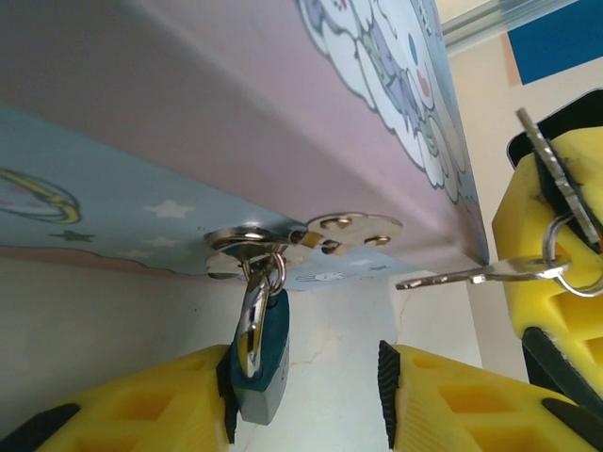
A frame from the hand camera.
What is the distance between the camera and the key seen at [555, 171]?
6.7 cm.
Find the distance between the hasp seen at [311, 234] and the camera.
7.1 cm.
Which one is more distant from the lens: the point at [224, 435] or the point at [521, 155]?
The point at [521, 155].
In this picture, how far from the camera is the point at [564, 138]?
7.2 cm.
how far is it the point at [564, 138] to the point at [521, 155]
10.0 cm.
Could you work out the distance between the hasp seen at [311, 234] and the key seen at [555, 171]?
4.6 cm.
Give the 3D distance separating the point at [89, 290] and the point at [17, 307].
1.4 cm.
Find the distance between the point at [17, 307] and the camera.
7.3 cm.
